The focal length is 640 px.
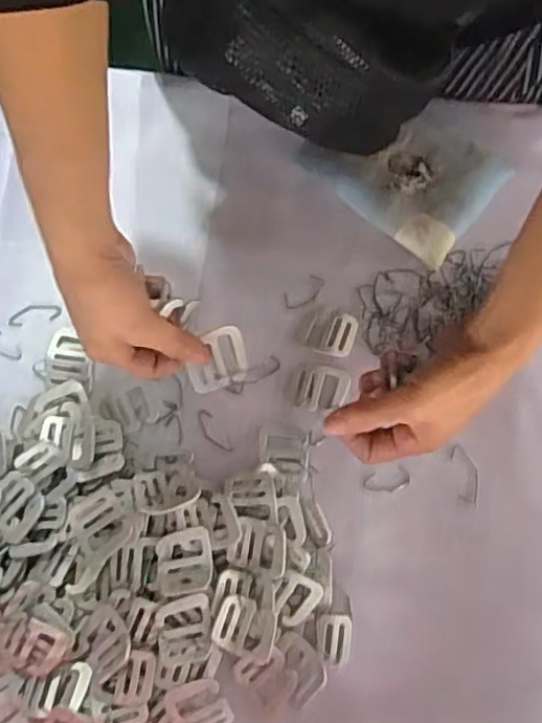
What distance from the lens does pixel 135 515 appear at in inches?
18.77

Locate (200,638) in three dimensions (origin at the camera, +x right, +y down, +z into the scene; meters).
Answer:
(-0.051, 0.202, 0.462)

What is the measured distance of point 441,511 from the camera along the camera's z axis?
495 mm

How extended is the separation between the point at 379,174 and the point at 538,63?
0.15 meters

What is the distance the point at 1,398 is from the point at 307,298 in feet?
0.88

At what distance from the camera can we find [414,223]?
52.6cm

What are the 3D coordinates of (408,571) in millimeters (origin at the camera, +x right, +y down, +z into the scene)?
(108, 165, 487)

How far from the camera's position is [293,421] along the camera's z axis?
51.8cm

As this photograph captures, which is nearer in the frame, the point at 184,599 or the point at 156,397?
the point at 184,599

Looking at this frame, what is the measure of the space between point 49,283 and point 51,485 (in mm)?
178

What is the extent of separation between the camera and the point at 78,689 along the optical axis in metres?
0.47

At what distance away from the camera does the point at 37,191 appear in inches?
14.60

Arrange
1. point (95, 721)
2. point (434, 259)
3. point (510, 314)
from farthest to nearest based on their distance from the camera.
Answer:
point (434, 259) → point (95, 721) → point (510, 314)

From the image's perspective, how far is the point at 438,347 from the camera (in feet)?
1.28

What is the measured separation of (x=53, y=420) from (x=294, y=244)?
9.70 inches

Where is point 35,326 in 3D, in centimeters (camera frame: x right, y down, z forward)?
(-20.0, -2.9, 56.4)

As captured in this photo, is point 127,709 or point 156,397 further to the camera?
point 156,397

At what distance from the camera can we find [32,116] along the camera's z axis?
361 mm

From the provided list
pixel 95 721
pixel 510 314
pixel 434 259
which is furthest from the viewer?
pixel 434 259

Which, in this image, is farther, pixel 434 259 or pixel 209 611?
pixel 434 259

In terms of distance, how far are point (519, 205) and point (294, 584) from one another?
14.49 inches

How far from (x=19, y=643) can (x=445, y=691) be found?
1.027ft

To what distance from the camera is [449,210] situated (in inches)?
20.56
